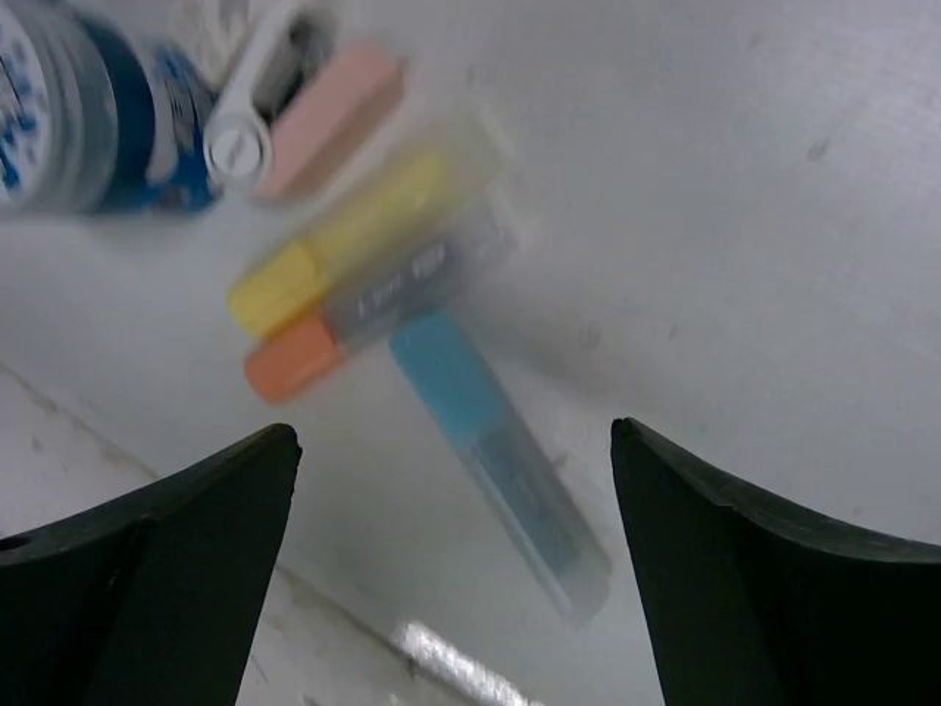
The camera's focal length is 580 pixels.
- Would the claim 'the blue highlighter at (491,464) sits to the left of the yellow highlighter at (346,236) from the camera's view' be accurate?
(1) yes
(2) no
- 2
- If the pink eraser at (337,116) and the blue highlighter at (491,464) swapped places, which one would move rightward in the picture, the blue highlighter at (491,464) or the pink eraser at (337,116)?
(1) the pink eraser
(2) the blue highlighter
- 1
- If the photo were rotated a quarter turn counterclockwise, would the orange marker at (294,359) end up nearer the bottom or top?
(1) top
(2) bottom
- 2
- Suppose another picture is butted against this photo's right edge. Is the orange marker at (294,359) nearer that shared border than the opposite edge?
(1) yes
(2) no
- 2
